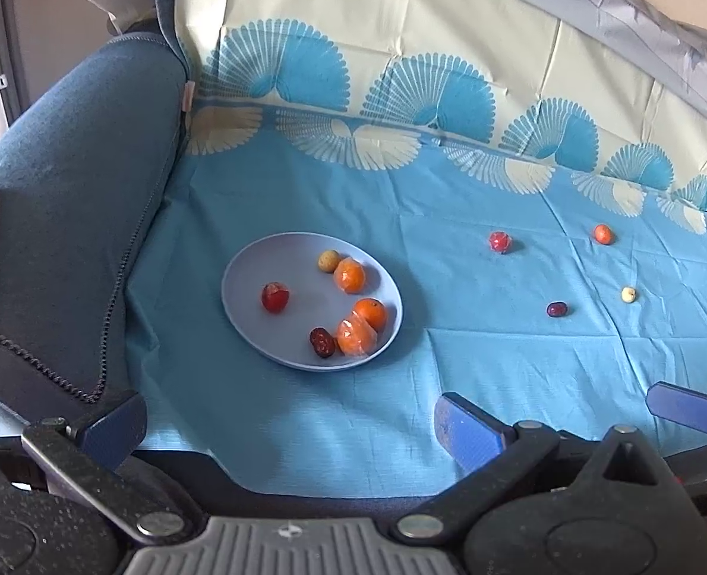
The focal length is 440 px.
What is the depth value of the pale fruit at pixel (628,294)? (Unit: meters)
0.623 m

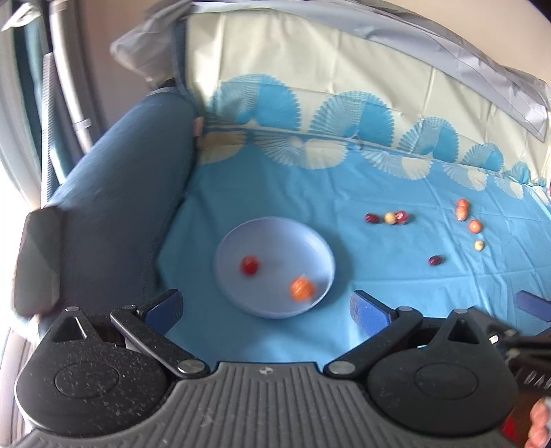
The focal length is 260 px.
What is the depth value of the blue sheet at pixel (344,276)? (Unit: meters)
0.437 m

